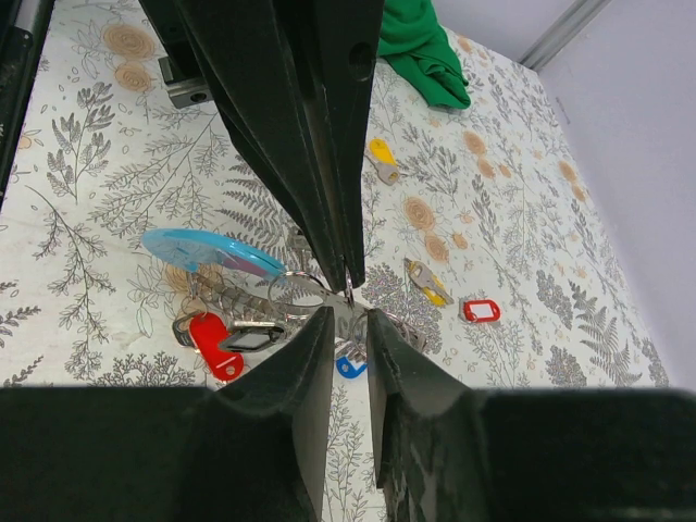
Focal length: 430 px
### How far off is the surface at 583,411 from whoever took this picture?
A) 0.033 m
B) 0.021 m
A

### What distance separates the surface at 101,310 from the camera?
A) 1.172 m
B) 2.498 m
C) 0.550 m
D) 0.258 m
D

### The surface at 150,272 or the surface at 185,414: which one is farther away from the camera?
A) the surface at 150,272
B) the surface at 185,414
A

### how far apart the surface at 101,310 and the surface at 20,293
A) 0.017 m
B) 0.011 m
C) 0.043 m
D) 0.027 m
C

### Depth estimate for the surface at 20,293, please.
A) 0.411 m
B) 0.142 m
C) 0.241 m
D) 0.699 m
C

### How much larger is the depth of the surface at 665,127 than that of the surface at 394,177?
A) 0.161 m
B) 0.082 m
A

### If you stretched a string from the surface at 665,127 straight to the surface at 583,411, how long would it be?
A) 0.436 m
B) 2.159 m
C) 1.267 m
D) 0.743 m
D

